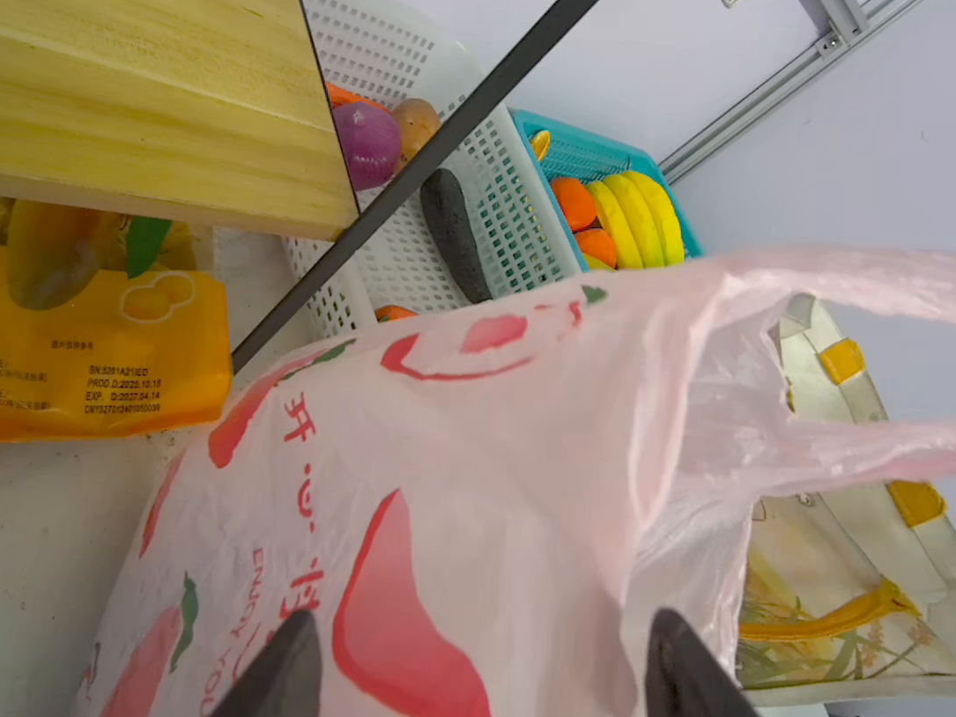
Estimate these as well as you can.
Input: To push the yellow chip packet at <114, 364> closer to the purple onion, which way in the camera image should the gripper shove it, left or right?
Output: right
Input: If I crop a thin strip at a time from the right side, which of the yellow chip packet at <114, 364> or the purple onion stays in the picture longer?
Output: the yellow chip packet
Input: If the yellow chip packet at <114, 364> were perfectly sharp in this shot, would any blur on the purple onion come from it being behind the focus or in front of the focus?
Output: behind the focus
